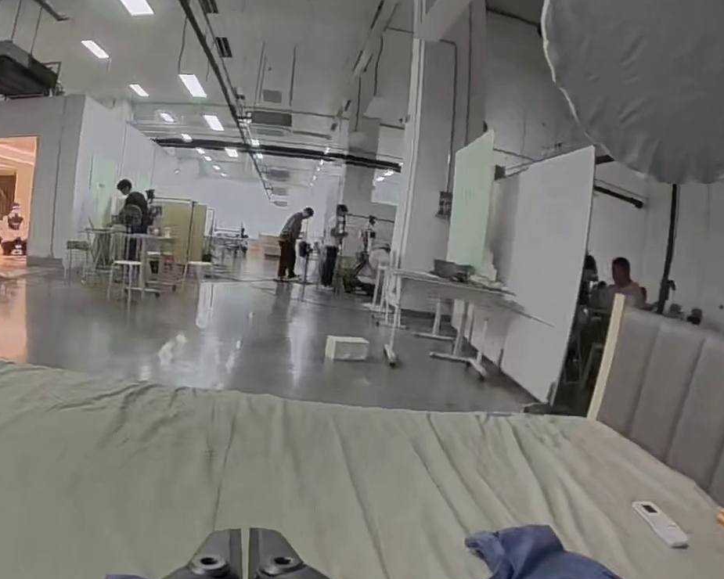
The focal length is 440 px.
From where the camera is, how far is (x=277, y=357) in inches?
131.59

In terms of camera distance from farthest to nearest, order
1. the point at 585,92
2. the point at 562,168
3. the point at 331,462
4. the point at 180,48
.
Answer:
the point at 180,48
the point at 562,168
the point at 585,92
the point at 331,462

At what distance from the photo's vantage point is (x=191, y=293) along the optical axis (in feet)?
18.164

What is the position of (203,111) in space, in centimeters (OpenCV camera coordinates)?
(-271.4, -332.6, 740.1)

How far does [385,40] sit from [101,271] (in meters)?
5.788

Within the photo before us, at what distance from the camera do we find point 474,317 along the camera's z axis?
14.891 ft

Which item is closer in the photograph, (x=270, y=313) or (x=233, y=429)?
(x=233, y=429)

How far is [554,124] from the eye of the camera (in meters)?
7.437

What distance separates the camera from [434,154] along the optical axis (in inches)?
245.71

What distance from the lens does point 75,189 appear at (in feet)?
19.352

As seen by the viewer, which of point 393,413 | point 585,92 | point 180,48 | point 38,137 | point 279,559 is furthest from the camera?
point 180,48

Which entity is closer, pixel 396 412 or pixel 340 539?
pixel 340 539

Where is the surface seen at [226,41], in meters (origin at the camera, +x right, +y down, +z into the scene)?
(-2.143, -4.517, 7.022)

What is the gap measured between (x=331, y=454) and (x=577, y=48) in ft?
4.328

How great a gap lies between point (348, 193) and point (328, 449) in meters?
7.100

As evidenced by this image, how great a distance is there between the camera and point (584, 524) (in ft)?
2.172

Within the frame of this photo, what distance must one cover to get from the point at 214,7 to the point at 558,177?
6.149m

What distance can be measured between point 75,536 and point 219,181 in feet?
24.454

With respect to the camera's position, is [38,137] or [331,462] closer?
[331,462]

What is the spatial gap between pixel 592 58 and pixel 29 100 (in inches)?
311.40

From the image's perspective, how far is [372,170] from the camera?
25.286ft

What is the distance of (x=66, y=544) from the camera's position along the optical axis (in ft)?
1.244

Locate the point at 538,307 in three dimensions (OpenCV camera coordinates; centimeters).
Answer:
(135.2, 10.6, 329.8)
